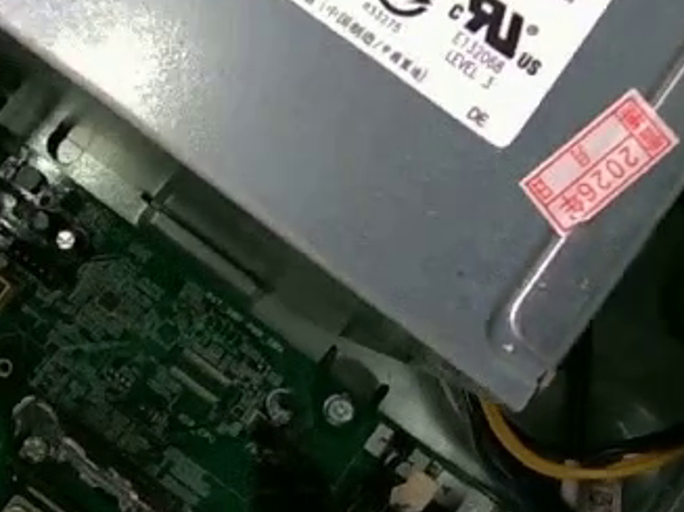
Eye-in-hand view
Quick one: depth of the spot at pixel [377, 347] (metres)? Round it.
~0.22 m
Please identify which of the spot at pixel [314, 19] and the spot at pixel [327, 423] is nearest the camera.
the spot at pixel [314, 19]
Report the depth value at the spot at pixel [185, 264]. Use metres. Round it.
~0.22 m
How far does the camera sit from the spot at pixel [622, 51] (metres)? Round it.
~0.08 m
